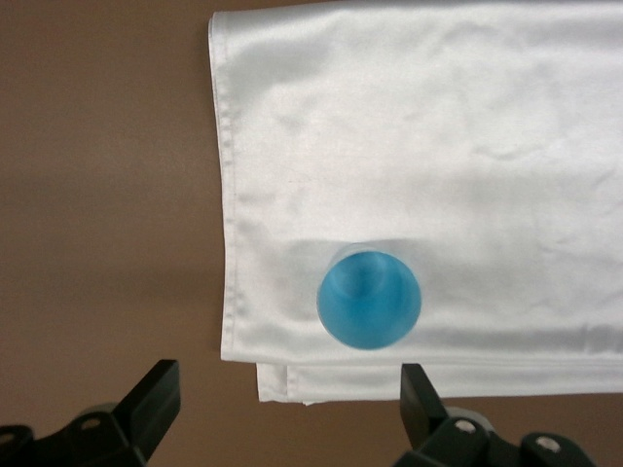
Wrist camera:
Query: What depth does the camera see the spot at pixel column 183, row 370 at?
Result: 372mm
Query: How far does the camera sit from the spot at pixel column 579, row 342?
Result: 352mm
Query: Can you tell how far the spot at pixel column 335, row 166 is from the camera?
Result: 337mm
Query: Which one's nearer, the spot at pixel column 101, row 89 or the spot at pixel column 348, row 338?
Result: The spot at pixel column 348, row 338
